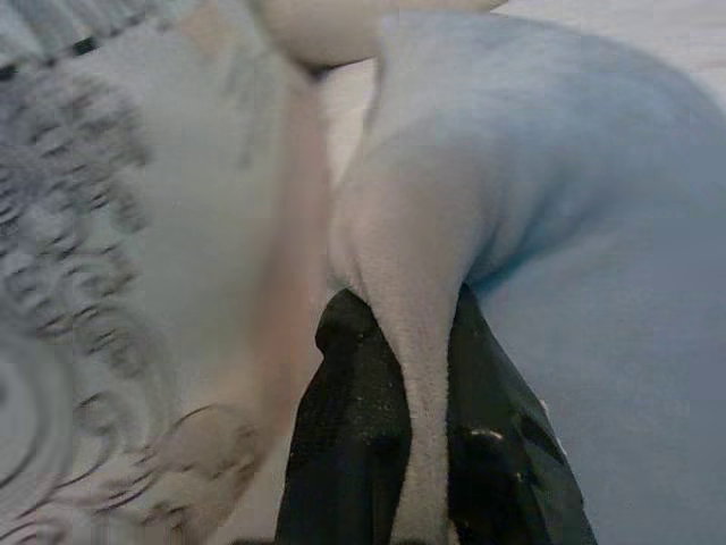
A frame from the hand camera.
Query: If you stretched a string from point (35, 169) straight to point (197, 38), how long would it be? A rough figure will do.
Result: 373 millimeters
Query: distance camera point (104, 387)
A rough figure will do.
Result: 196 millimeters
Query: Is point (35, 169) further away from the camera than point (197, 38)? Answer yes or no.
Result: No
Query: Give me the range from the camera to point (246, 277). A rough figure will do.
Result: 362 millimeters
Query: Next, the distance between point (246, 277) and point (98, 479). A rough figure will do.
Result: 206 millimeters
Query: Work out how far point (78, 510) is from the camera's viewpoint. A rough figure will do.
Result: 158 millimeters
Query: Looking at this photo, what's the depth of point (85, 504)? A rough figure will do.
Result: 161 millimeters
